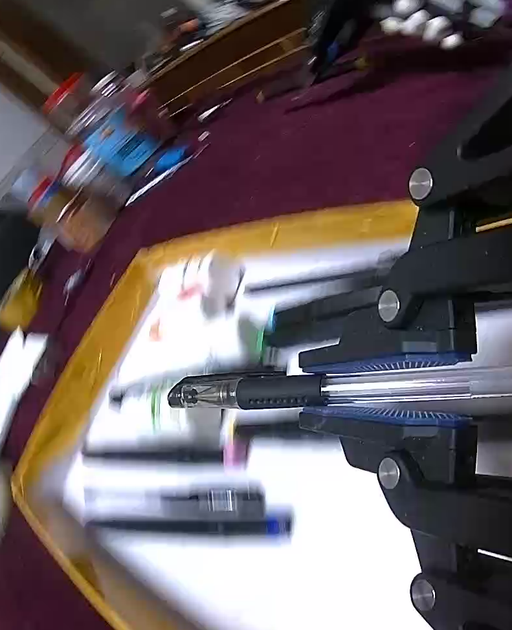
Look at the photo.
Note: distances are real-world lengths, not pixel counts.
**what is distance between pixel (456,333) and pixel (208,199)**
I get 39.8 centimetres.

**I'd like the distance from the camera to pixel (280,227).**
24.0 centimetres from the camera.

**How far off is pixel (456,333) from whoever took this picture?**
The depth is 6.8 centimetres.

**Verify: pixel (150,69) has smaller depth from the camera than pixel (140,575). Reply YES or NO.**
NO

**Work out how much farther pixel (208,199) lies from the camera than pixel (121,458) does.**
Depth difference is 19.9 centimetres.

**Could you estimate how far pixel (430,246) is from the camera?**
Its depth is about 7.0 centimetres.

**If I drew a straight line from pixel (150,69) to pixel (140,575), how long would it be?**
That's roughly 168.1 centimetres.

